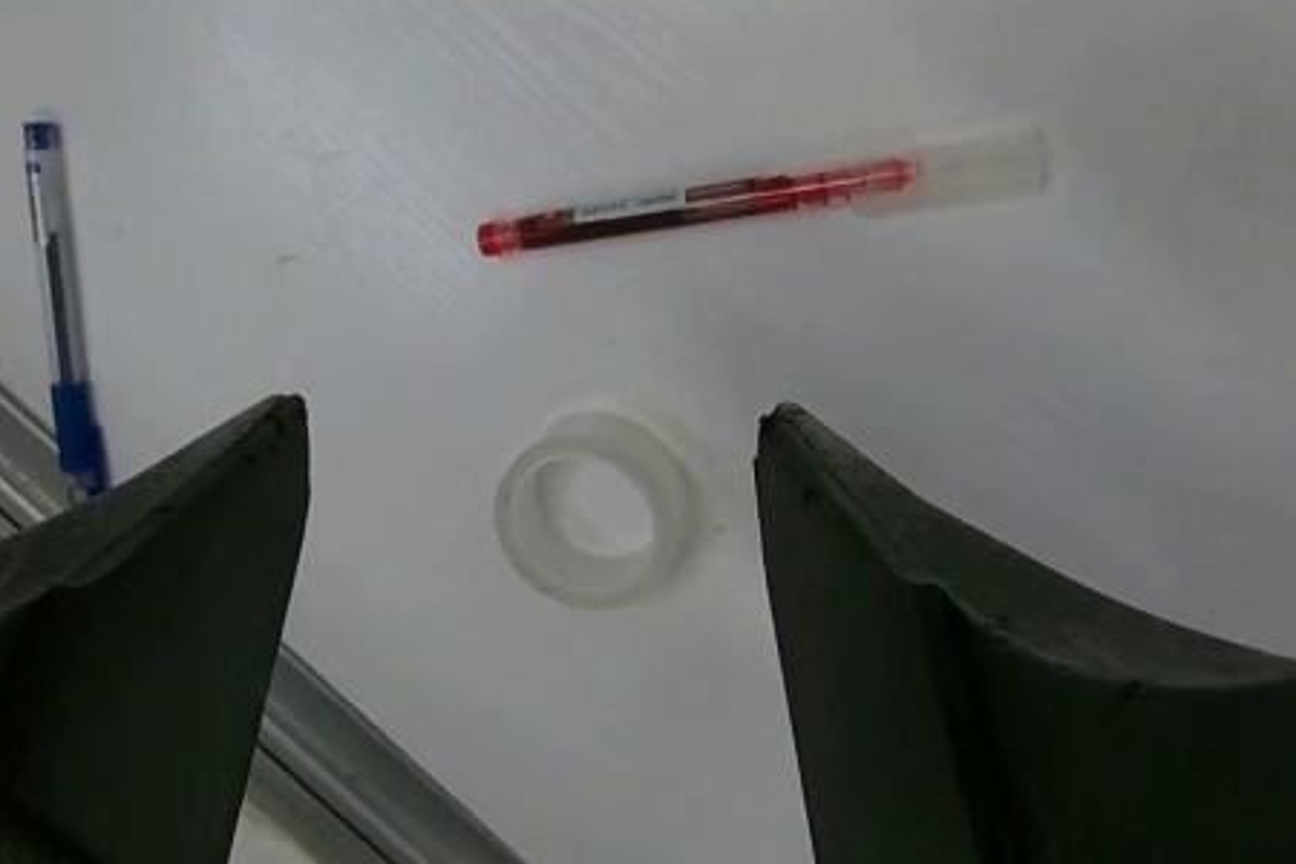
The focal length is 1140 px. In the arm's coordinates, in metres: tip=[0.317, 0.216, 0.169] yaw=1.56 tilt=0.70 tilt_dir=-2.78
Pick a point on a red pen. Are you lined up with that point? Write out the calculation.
Red pen: pixel (992, 165)
Where the gripper would land if lowered straight down: (727, 227)
Gap right in the image: about 0.063 m
Gap up in the image: about 0.019 m
Image right, in the arm's axes = (cos(yaw), sin(yaw)) = (cos(1.56), sin(1.56)) = (0.011, 1.000)
Image up, in the arm's axes = (-sin(yaw), cos(yaw)) = (-1.000, 0.011)
Move = gap right * image right + gap up * image up = 0.063 * (0.011, 1.000) + 0.019 * (-1.000, 0.011) = (-0.018, 0.063) m
Target = tip + move = (0.317, 0.216) + (-0.018, 0.063) = (0.299, 0.279) m
Length of the move = sqrt((-0.018)^2 + 0.063^2) = 0.066 m
Lined up (within 0.02 m)? 0.066 >= 0.02, so no
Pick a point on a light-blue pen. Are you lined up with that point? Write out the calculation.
Light-blue pen: pixel (70, 396)
Where the gripper would land if lowered straight down: (727, 227)
Gap right in the image: about -0.210 m
Gap up in the image: about -0.067 m
Image right, in the arm's axes = (cos(yaw), sin(yaw)) = (cos(1.56), sin(1.56)) = (0.011, 1.000)
Image up, in the arm's axes = (-sin(yaw), cos(yaw)) = (-1.000, 0.011)
Move = gap right * image right + gap up * image up = -0.210 * (0.011, 1.000) + (-0.067) * (-1.000, 0.011) = (0.065, -0.211) m
Target = tip + move = (0.317, 0.216) + (0.065, -0.211) = (0.382, 0.005) m
Length of the move = sqrt(0.065^2 + (-0.211)^2) = 0.221 m
Lined up (within 0.02 m)? 0.221 >= 0.02, so no
